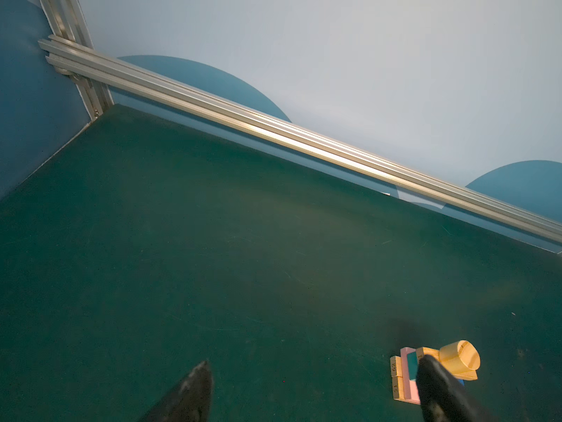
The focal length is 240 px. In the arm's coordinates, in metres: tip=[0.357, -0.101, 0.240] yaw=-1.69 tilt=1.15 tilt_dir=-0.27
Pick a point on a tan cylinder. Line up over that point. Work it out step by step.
Tan cylinder: at (460, 358)
Going straight down, the gripper lands at: (249, 406)
Offset right in the picture ≈ 0.217 m
Offset up in the picture ≈ 0.037 m
Picture right, in the arm's axes = (cos(yaw), sin(yaw)) = (cos(-1.69), sin(-1.69)) = (-0.119, -0.993)
Picture up, in the arm's axes = (-sin(yaw), cos(yaw)) = (0.993, -0.119)
Move = offset right × picture right + offset up × picture up = 0.217 × (-0.119, -0.993) + 0.037 × (0.993, -0.119) = (0.011, -0.220) m
New position = tip + move = (0.357, -0.101) + (0.011, -0.220) = (0.368, -0.321) m
Distance to move = √(0.011² + (-0.220)²) = 0.220 m
Lined up before moving (within 0.02 m)? 0.220 ≥ 0.02, so no
